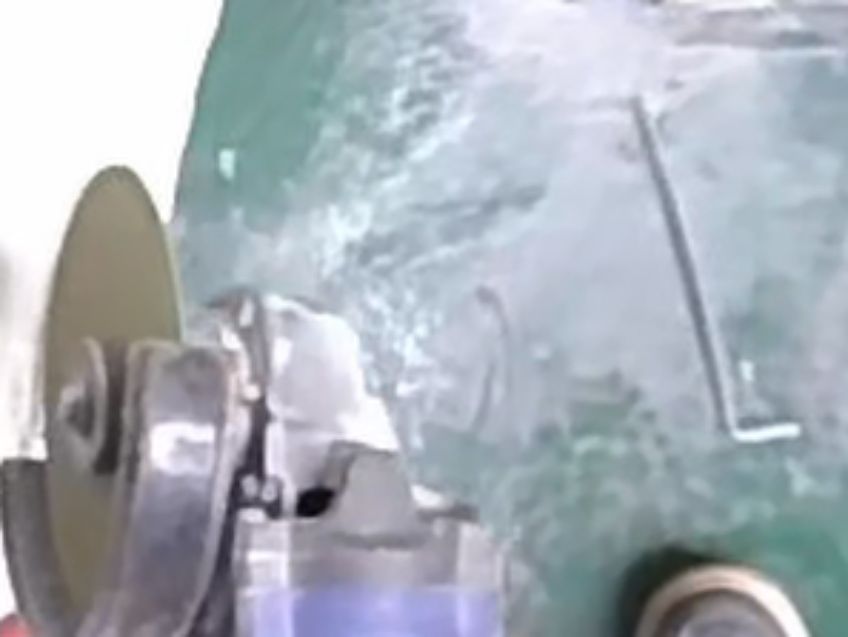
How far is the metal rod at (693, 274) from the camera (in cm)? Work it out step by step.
Edge pixels: (627, 101), (784, 444)
Real size ≈ 21.4 cm
Apparent size = √((784 - 627)² + (444 - 101)²) = 377 px
Focal length ≈ 2290 px
Distance from the camera = focal length · real size / apparent size = 2290 · 21.4 / 377 = 130.0 cm
